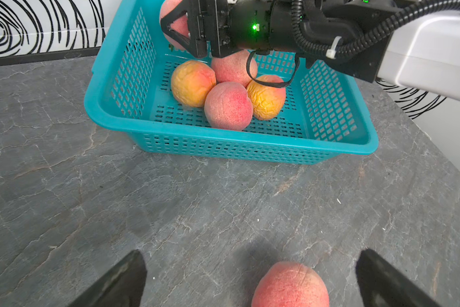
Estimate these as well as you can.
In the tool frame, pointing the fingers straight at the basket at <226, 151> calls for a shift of 0.032 metres left and 0.071 metres down.
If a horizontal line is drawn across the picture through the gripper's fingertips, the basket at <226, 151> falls above it.
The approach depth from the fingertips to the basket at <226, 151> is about 0.201 metres.
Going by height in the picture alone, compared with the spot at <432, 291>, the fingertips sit higher.
